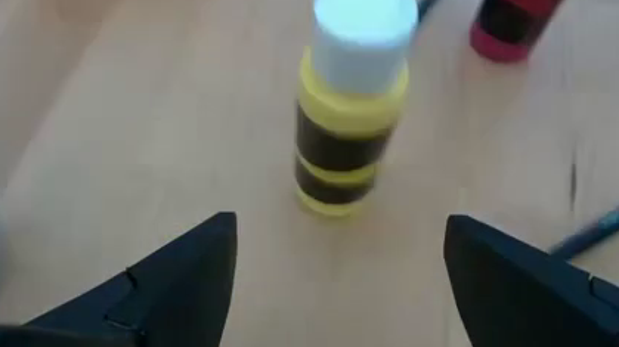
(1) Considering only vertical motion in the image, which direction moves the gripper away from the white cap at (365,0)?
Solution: down
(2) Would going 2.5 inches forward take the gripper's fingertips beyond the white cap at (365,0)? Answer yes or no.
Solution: yes
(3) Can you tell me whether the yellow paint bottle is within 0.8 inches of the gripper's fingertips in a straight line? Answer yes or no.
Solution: no
